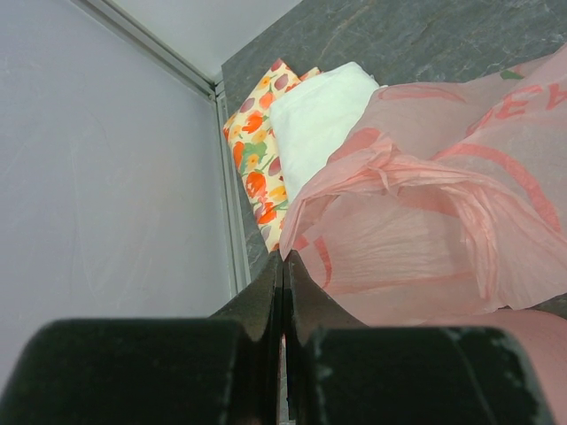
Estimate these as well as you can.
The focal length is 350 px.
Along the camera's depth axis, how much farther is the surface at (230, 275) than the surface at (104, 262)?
My estimate is 160 millimeters.
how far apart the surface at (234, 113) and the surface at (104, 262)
346 millimeters
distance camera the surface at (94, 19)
It's about 555 millimeters away.
